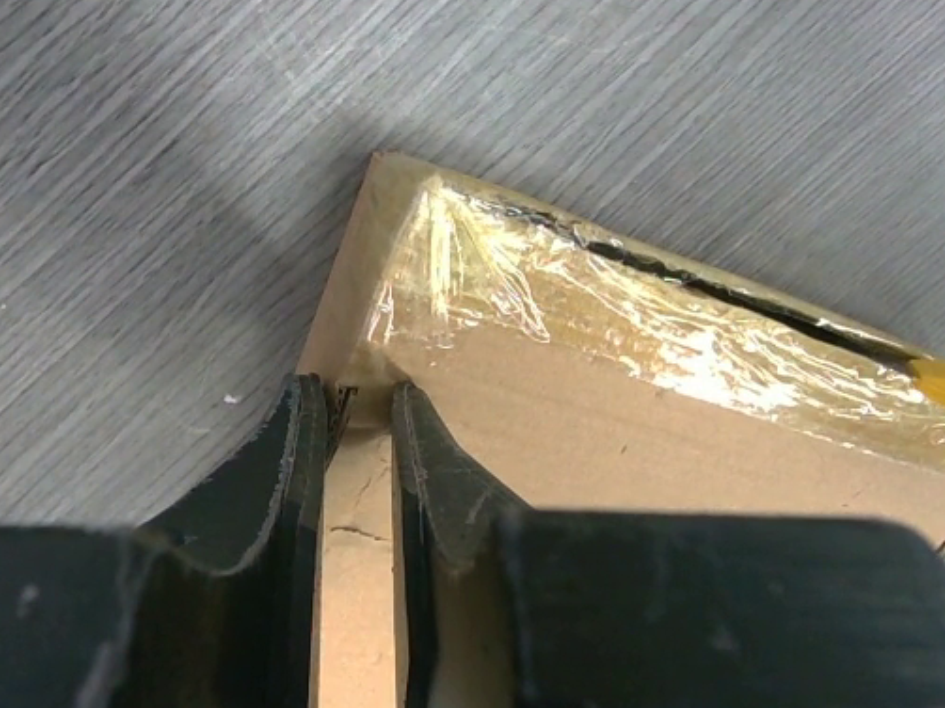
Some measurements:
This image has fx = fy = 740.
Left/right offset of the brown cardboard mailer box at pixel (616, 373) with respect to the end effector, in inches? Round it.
2 inches right
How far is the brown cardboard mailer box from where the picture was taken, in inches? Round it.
Approximately 6 inches
